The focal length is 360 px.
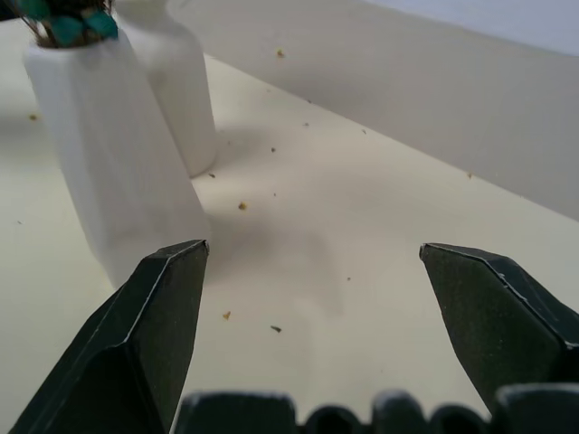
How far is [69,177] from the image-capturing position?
190 millimetres

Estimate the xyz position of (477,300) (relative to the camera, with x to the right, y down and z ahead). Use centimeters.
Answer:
(4.2, 1.8, 7.7)

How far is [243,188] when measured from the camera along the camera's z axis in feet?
1.141

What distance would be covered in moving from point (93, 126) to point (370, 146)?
12.13 inches

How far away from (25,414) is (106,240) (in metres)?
0.176

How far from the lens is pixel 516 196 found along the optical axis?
0.357 m

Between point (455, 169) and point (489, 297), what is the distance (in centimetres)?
34.9

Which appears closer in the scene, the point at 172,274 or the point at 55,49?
the point at 172,274

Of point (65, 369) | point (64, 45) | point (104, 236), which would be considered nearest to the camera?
point (65, 369)

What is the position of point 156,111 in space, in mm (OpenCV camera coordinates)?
(-68, -56, 189)

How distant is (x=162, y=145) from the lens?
19.3cm

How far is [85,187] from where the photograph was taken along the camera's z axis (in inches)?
7.52

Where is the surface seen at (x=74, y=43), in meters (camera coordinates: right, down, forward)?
(-0.094, -0.077, 0.158)

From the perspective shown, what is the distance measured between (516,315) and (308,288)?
20.5 centimetres

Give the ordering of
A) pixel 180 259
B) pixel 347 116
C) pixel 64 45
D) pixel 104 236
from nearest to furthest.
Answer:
pixel 180 259, pixel 64 45, pixel 104 236, pixel 347 116

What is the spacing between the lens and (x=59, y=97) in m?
0.166

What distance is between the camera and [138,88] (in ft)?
0.589

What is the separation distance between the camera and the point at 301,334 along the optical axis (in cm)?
24.0

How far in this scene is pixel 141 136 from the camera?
18.3 centimetres

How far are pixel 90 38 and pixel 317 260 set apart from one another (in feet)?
0.671

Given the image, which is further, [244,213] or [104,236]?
[244,213]

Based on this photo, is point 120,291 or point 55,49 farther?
point 55,49

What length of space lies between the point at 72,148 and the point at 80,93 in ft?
0.094
